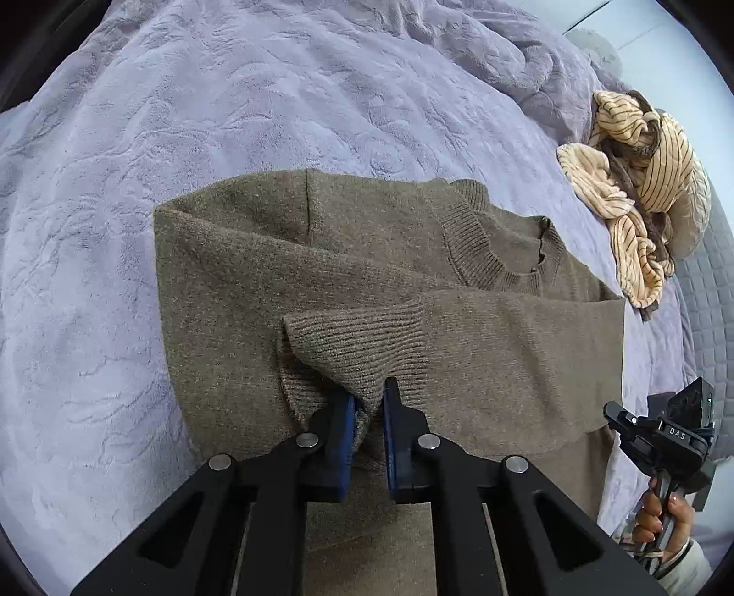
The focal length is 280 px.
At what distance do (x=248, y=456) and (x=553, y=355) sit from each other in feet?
0.71

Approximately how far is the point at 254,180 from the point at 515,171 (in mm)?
261

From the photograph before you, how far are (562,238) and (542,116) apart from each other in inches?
13.25

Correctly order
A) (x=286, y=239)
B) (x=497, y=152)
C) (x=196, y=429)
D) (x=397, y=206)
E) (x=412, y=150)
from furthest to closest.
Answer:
(x=497, y=152) → (x=412, y=150) → (x=397, y=206) → (x=286, y=239) → (x=196, y=429)

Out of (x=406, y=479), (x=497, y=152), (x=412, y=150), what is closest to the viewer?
(x=406, y=479)

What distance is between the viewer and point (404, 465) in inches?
2.73

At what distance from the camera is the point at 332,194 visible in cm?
12.6

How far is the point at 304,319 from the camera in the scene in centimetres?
10.2

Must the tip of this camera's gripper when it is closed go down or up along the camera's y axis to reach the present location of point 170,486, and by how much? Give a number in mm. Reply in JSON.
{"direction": "down", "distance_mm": 41}

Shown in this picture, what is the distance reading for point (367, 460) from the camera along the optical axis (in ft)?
0.37

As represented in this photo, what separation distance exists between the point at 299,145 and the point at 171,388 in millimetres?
141

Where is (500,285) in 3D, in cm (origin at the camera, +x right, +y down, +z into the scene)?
(9.1, -1.9, 17.9)

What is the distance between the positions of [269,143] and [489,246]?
0.493 feet

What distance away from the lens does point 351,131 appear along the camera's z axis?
0.516 feet

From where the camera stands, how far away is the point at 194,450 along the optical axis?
92mm

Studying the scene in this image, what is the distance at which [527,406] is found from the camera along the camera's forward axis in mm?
161

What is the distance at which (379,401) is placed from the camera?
0.11 meters

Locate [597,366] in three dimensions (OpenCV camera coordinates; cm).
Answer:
(24.8, 5.9, 22.8)

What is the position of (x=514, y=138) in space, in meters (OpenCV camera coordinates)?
(0.185, -0.220, 0.272)

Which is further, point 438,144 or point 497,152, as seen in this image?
point 497,152

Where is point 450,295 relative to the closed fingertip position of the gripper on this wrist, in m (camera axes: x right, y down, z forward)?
(0.045, -0.044, 0.018)

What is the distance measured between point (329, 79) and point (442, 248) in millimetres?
159

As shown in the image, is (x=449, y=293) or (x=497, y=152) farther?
(x=497, y=152)

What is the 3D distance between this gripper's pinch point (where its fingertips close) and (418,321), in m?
0.04

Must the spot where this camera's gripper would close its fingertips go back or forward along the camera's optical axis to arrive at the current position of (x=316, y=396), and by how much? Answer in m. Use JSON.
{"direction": "back", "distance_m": 0.025}

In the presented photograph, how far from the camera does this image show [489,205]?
180 mm

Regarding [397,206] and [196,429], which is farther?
[397,206]
